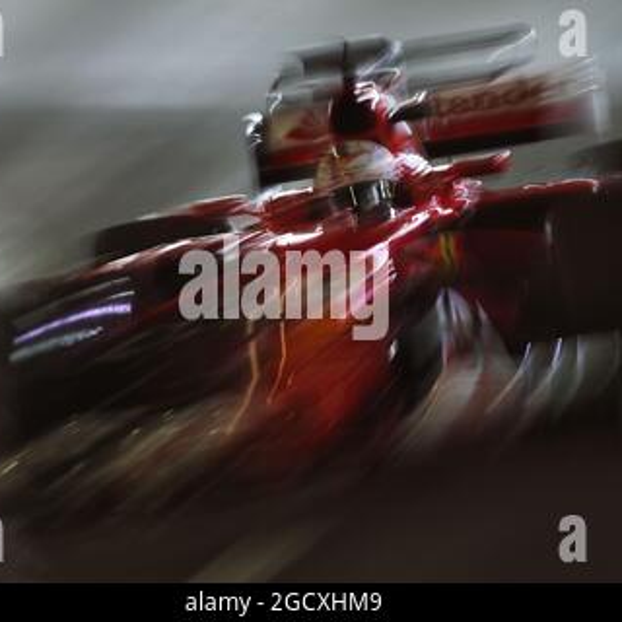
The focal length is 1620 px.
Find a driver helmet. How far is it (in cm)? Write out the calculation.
Position in the image: (358, 175)
Edges: (319, 164), (393, 187)
Size in pixels = √((393 − 319)² + (187 − 164)²) = 77 px
Actual size ≈ 23.2 cm
Depth = focal length × actual size ÷ size in pixels = 1620 × 23.2 ÷ 77 = 488.1 cm
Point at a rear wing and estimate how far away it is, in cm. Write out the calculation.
Position in the image: (434, 109)
Edges: (251, 117), (601, 82)
Size in pixels = √((601 − 251)² + (117 − 82)²) = 352 px
Actual size ≈ 106.2 cm
Depth = focal length × actual size ÷ size in pixels = 1620 × 106.2 ÷ 352 = 488.8 cm
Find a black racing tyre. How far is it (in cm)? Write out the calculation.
Position in the image: (154, 234)
Edges: (96, 245), (228, 220)
Size in pixels = √((228 − 96)² + (245 − 220)²) = 134 px
Actual size ≈ 40.2 cm
Depth = focal length × actual size ÷ size in pixels = 1620 × 40.2 ÷ 134 = 486.0 cm
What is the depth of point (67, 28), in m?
4.873
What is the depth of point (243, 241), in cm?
482.0
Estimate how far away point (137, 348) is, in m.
4.746
